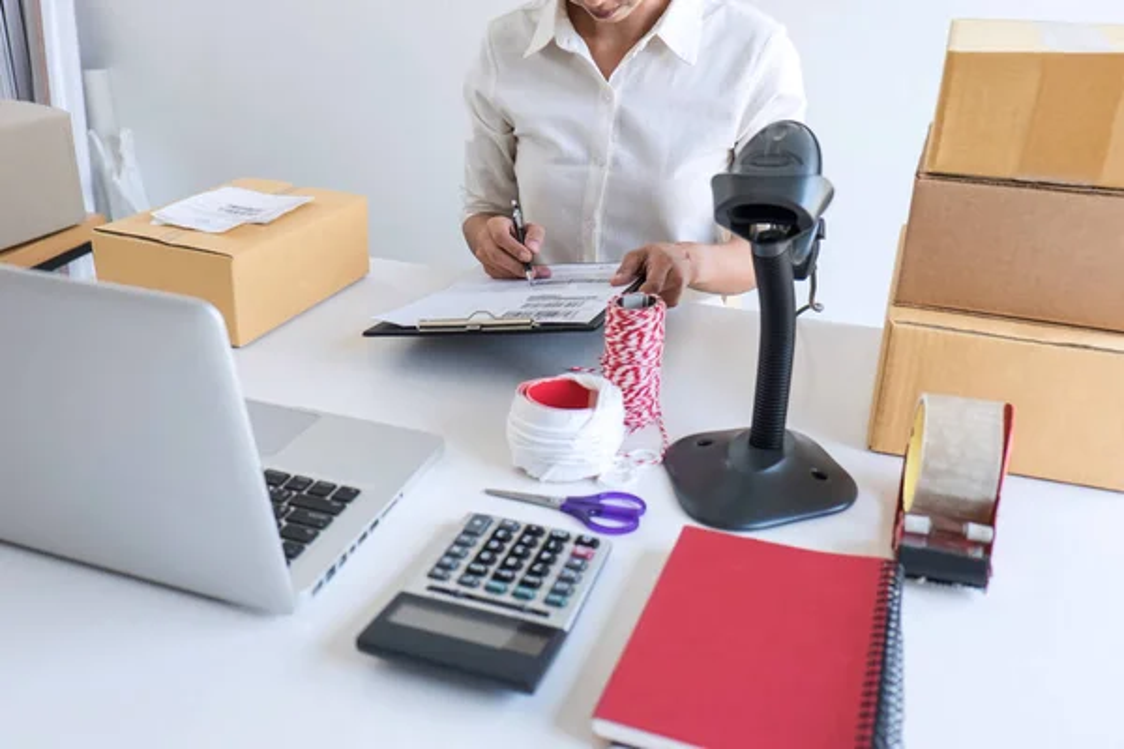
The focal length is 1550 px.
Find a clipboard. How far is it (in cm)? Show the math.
Pixel: (491, 324)
Edges: (364, 336), (641, 283)
Apparent size = sqrt((641 - 364)^2 + (336 - 283)^2) = 282 px
Real size ≈ 24.9 cm
Depth = focal length * real size / apparent size = 1550 * 24.9 / 282 = 136.9 cm
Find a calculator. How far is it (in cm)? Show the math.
Pixel: (491, 600)
Edges: (360, 648), (607, 555)
Apparent size = sqrt((607 - 360)^2 + (648 - 555)^2) = 264 px
Real size ≈ 17.4 cm
Depth = focal length * real size / apparent size = 1550 * 17.4 / 264 = 102.2 cm
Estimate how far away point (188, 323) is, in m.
0.930
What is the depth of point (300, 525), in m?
1.092
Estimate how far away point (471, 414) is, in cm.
128.3
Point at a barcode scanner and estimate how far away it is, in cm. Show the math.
Pixel: (780, 261)
Edges: (754, 527), (783, 122)
Apparent size = sqrt((783 - 754)^2 + (527 - 122)^2) = 406 px
Real size ≈ 29.7 cm
Depth = focal length * real size / apparent size = 1550 * 29.7 / 406 = 113.4 cm
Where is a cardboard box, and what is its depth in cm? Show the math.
Pixel: (246, 259)
Edges: (98, 268), (366, 251)
Apparent size = sqrt((366 - 98)^2 + (268 - 251)^2) = 269 px
Real size ≈ 25.1 cm
Depth = focal length * real size / apparent size = 1550 * 25.1 / 269 = 144.6 cm
